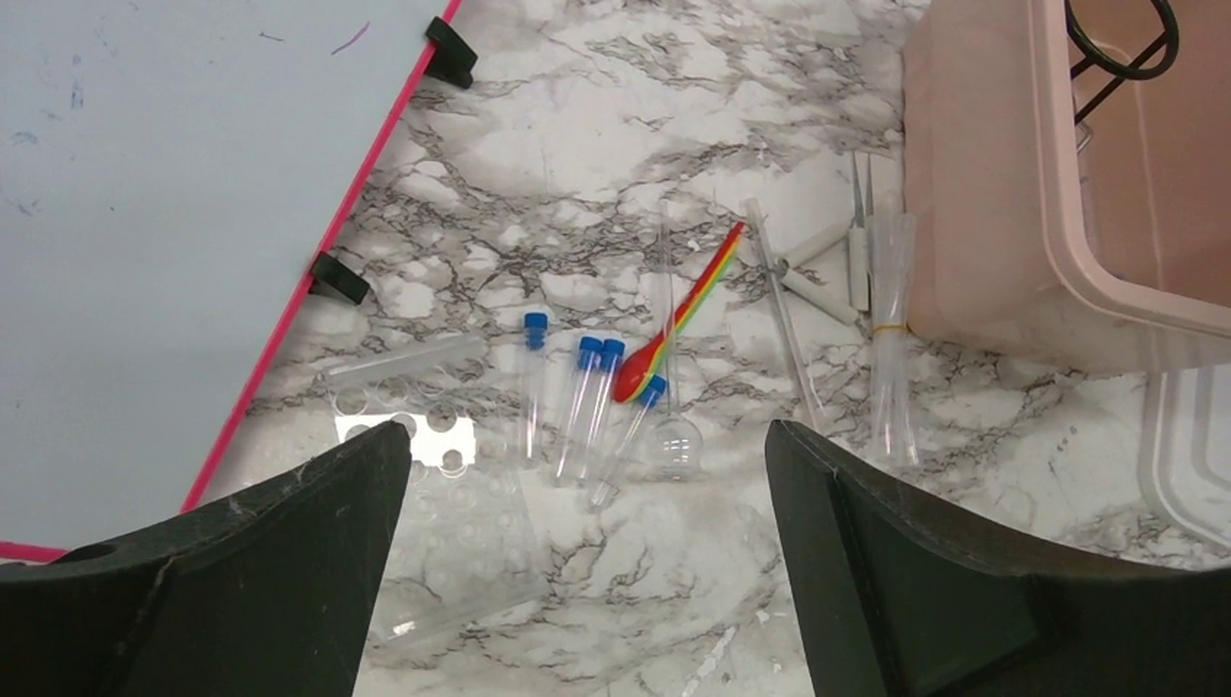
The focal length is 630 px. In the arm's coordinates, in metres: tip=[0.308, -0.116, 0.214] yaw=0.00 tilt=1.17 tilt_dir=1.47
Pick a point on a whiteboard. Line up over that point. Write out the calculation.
Whiteboard: pixel (193, 112)
Spot straight below the gripper: (518, 493)
Offset right in the image ≈ -0.149 m
Offset up in the image ≈ 0.148 m
Image right, in the arm's axes = (cos(yaw), sin(yaw)) = (cos(0.00), sin(0.00)) = (1.000, 0.000)
Image up, in the arm's axes = (-sin(yaw), cos(yaw)) = (0.000, 1.000)
Move = offset right * image right + offset up * image up = -0.149 * (1.000, 0.000) + 0.148 * (0.000, 1.000) = (-0.149, 0.148) m
New position = tip + move = (0.308, -0.116) + (-0.149, 0.148) = (0.159, 0.032) m
Length of the move = sqrt((-0.149)^2 + 0.148^2) = 0.210 m
Lined up already (within 0.02 m)? 0.210 >= 0.02, so no
